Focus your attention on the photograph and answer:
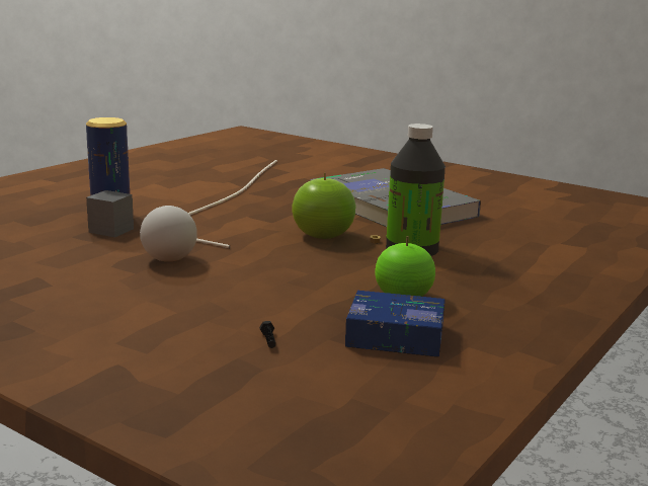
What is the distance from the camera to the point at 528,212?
4.021ft

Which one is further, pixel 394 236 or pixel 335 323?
pixel 394 236

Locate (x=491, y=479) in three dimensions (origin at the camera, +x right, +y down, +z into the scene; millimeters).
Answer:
(127, 179, 623)

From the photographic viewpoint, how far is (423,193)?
3.265ft

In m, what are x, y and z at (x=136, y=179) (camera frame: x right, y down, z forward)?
(-0.304, -0.103, 1.333)

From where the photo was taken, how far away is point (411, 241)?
3.330 feet

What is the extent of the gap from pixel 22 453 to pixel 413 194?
134.4 cm

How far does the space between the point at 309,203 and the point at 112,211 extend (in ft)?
0.823

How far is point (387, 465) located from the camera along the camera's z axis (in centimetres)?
59.9

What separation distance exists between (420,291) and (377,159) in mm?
684

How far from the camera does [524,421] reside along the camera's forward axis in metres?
0.665

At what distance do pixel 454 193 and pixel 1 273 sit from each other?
63.5 centimetres

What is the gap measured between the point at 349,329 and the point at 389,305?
53 mm

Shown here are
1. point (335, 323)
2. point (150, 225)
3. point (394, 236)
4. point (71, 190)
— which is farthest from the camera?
point (71, 190)

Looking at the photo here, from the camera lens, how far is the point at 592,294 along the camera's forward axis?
0.926 m

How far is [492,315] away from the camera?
86.1 cm

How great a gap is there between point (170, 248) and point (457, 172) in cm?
65.6

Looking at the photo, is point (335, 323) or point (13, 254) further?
point (13, 254)

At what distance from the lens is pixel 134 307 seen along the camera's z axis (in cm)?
85.3

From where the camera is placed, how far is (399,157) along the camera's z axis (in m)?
1.004

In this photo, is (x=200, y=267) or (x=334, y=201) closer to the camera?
(x=200, y=267)

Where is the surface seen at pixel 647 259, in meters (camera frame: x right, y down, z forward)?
(0.409, 0.021, 1.041)

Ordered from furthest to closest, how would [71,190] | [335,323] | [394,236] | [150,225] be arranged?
[71,190], [394,236], [150,225], [335,323]
